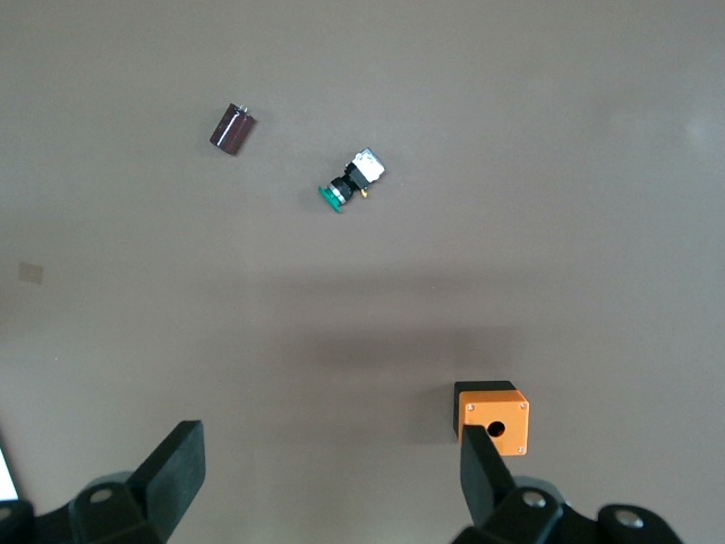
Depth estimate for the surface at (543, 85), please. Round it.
52 cm
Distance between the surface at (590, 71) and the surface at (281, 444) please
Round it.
62 cm
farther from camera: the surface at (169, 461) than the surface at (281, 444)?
No
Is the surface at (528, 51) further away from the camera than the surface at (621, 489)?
No
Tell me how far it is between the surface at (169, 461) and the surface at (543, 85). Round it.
56 cm
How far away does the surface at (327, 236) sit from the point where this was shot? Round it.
55 cm
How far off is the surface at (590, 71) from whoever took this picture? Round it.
52 cm
